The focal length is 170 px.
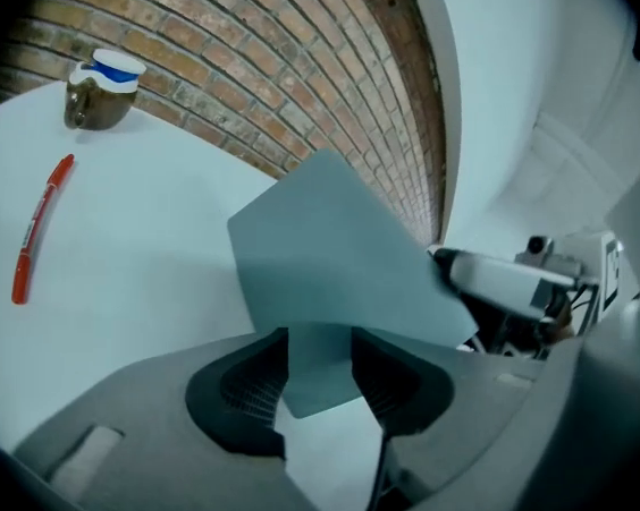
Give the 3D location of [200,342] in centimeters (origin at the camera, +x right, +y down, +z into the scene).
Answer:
(-8.4, 6.2, 10.1)

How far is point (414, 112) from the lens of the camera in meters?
0.515

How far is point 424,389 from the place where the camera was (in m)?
0.041

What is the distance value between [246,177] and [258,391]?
359 millimetres

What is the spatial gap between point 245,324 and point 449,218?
1.927 metres

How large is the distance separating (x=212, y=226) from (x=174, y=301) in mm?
103

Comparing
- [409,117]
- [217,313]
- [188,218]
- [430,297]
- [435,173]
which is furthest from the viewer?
[435,173]

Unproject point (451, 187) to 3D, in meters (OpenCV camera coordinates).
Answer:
(0.944, -0.482, 0.996)

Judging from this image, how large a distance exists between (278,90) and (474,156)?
1.130 meters

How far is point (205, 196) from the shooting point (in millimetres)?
197

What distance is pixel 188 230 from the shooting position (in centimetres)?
14.9

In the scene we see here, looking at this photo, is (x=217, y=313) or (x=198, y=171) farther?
(x=198, y=171)

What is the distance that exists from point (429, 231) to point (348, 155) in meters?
1.821

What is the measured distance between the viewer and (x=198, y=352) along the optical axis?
5.9 centimetres

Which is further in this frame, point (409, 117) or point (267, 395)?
point (409, 117)

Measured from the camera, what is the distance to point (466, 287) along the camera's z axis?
0.276ft

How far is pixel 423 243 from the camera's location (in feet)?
7.266

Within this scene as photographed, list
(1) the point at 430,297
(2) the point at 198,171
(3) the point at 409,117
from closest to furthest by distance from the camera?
(1) the point at 430,297
(2) the point at 198,171
(3) the point at 409,117

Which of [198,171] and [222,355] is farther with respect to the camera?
[198,171]

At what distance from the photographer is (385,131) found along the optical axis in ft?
1.829

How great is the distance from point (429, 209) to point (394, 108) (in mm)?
1136

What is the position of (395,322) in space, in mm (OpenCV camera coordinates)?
(47, 42, 99)

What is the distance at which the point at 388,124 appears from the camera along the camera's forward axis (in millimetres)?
531
